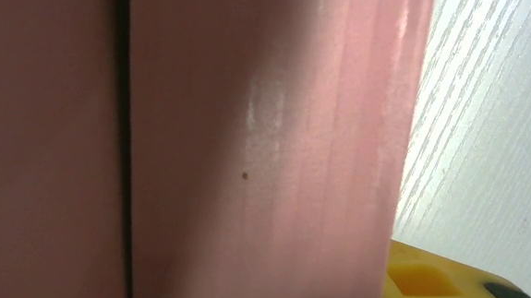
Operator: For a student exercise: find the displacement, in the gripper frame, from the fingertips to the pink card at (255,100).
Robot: 0.000 m right, 0.052 m up and 0.024 m back, relative to the hand.
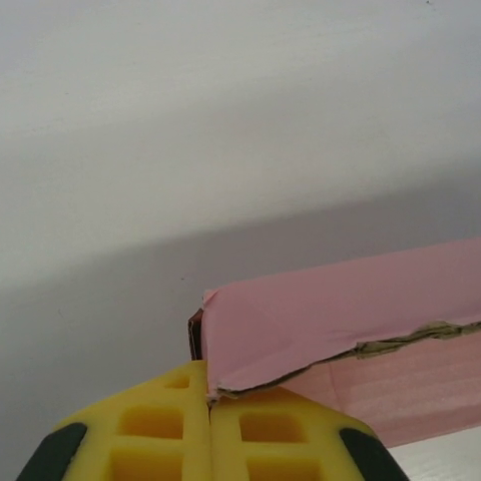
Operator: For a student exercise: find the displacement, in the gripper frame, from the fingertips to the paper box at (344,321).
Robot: 0.027 m right, 0.019 m up and 0.000 m forward, relative to the hand.
